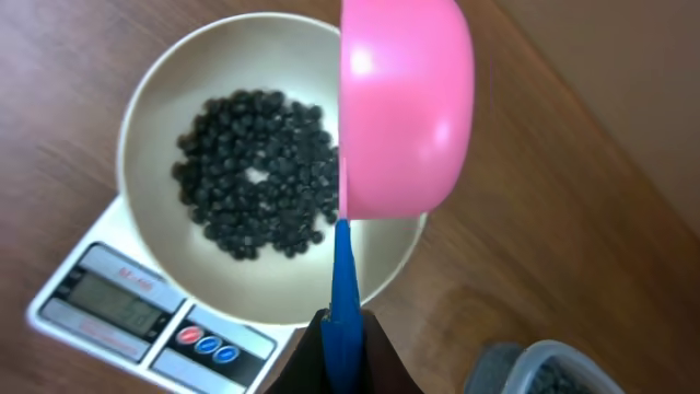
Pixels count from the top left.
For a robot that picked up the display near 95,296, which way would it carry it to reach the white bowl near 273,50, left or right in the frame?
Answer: Right
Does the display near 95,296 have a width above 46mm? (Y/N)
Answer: N
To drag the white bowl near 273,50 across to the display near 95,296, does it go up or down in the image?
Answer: Down
